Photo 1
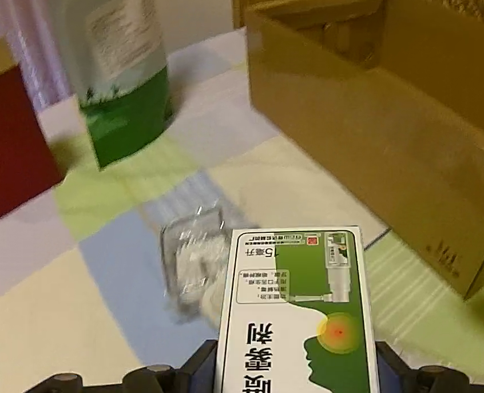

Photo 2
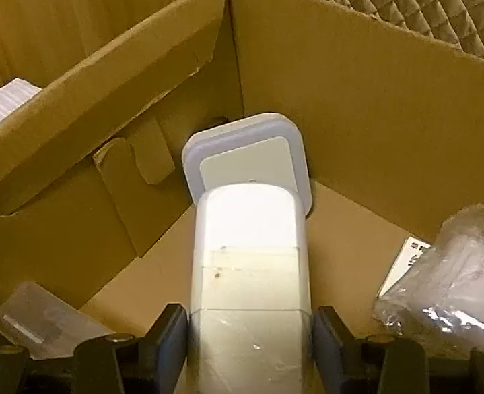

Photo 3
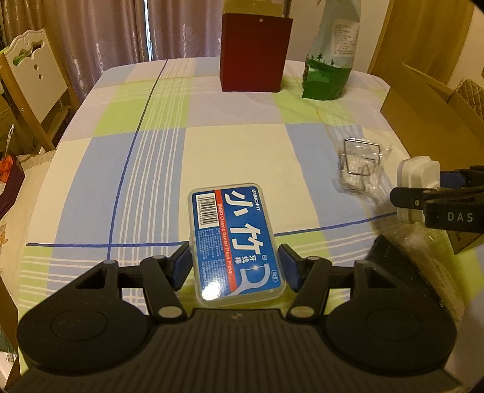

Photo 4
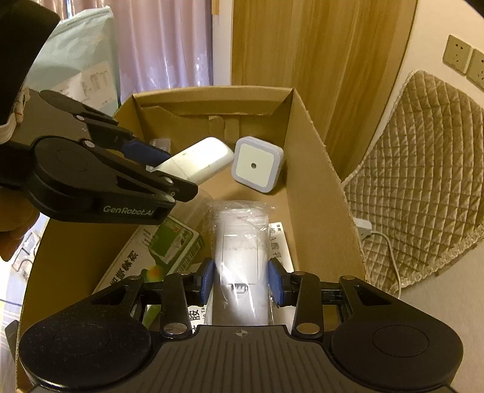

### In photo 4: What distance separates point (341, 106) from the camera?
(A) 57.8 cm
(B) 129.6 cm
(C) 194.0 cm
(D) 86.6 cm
A

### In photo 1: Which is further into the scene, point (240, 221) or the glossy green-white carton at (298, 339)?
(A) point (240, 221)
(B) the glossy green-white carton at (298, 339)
A

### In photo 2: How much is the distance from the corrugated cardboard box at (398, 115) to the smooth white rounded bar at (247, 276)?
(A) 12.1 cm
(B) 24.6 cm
A

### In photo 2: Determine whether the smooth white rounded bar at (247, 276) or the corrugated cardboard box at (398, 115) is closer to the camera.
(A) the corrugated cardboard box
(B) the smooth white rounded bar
B

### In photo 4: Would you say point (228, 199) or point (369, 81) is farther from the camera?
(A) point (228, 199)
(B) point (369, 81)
B

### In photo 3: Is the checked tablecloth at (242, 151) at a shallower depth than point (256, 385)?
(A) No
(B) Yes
A

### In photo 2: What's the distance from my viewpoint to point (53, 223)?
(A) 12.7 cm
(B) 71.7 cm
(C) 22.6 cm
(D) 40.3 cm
C

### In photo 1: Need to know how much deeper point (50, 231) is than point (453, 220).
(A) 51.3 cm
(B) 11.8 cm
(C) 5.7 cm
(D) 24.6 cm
B

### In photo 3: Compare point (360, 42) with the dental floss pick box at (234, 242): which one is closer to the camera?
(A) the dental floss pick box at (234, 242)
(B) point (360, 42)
A

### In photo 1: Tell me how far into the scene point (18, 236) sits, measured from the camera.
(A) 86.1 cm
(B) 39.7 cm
B

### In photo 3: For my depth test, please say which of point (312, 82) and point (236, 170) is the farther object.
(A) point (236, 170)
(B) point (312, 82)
B

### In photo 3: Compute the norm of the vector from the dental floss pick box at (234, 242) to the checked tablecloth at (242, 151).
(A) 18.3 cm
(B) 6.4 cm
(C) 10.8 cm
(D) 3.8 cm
A

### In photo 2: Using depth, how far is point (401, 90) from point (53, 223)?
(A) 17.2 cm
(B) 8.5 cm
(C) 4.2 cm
A

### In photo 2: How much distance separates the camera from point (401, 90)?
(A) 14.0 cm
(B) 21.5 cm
B

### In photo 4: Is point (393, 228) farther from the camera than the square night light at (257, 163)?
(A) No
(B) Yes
B

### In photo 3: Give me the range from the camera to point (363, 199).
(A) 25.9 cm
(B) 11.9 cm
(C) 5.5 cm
A

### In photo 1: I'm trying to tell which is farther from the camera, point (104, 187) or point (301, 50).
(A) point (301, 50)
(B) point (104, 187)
B

